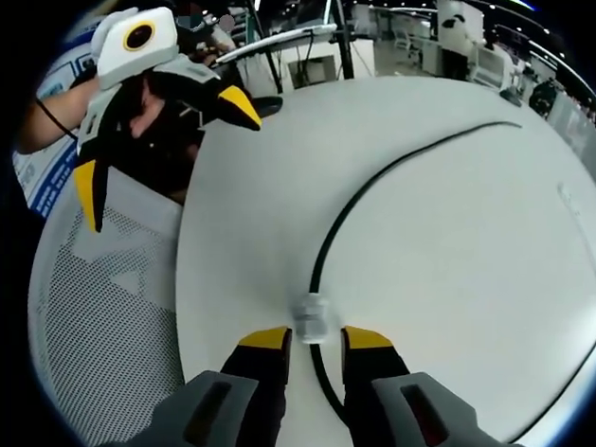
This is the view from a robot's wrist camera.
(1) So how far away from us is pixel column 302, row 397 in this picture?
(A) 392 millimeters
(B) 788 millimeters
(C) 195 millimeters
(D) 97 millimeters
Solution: (D)
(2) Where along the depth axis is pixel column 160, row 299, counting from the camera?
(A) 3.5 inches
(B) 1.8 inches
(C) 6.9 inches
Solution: (C)
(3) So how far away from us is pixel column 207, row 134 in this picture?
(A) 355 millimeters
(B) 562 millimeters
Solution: (A)
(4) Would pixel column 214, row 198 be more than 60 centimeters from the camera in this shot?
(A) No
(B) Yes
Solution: (A)
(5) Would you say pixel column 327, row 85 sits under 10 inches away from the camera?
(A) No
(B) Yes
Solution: (A)
